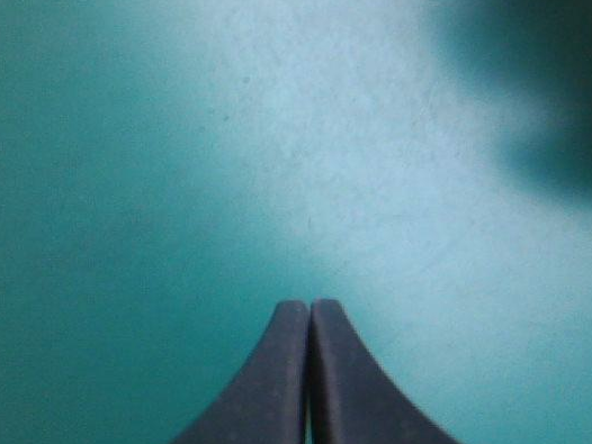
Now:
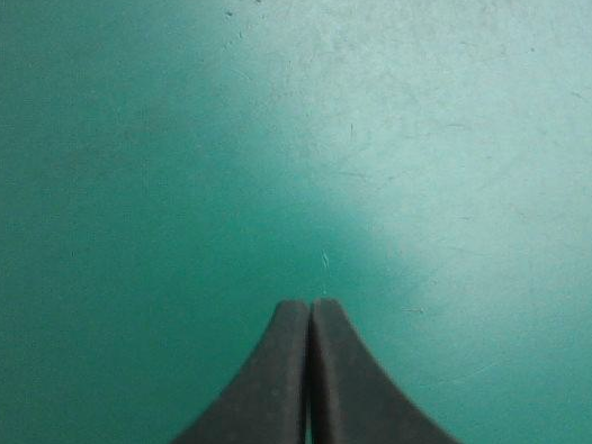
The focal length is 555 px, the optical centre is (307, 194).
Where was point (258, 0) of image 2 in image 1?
[226, 118]
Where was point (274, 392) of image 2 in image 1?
on the gripper
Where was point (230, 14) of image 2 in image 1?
[202, 129]
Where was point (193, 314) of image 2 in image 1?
[168, 398]
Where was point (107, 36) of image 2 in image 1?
[95, 149]
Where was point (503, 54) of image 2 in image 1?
[433, 158]
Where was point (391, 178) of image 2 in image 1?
[345, 265]
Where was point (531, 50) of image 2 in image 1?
[456, 154]
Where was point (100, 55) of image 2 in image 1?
[88, 166]
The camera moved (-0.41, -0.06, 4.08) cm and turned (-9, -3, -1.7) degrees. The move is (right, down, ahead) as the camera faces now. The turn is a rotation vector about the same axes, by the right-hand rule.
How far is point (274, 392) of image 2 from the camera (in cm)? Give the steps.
Same point in image 1: it moves with the camera, so can't triangulate
Depth ≈ 8.1 cm
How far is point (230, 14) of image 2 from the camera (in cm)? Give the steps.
Same point in image 1: (202, 129)
Lens distortion: small
Without the rotation = (202, 129) rotated by (9, 3, 1.7) degrees = (232, 36)
Shift in y = 36 − 14 = 22 px
Pixels from centre = 36 − 194 = -158 px
Depth = (focal length × move down − pixels from centre × move ahead) ÷ shift = (555 × (-0.06) − (-158) × 4.08) ÷ 22 = (-33.3 − (-644.64)) ÷ 22 = 611.34 ÷ 22 = 27.8 cm
